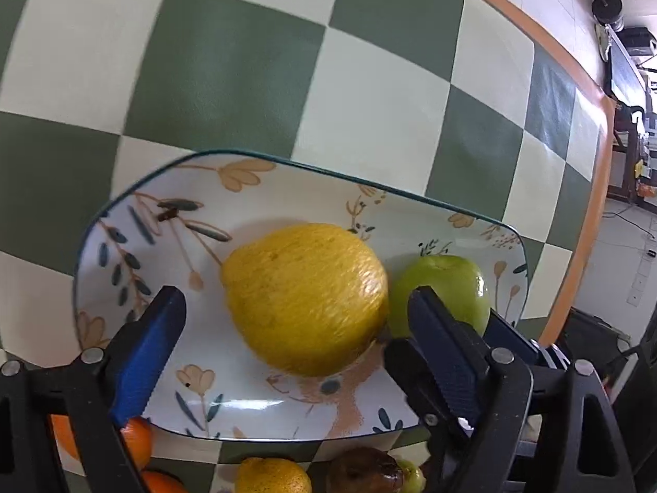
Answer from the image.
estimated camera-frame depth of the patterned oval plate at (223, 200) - 12.8 centimetres.
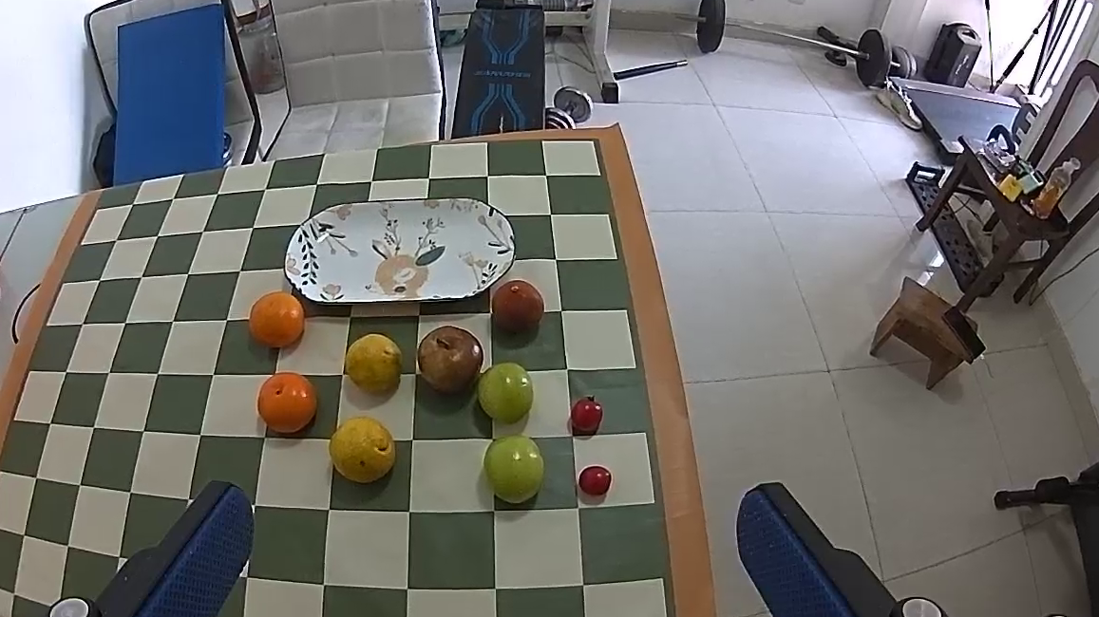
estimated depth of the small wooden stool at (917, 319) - 123.7 centimetres.
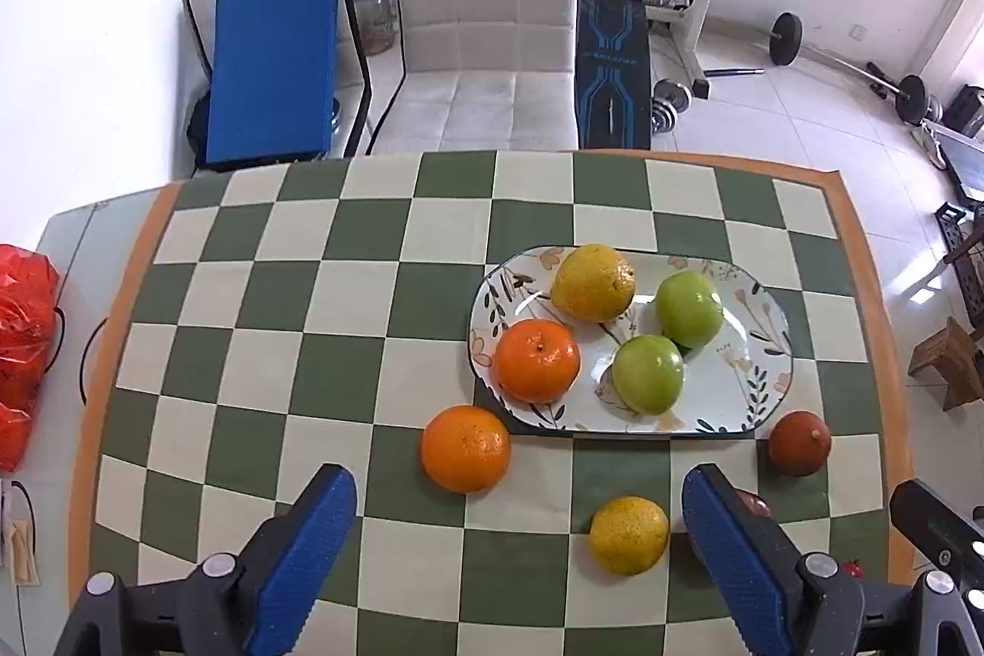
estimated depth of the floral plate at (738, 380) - 35.8 centimetres.
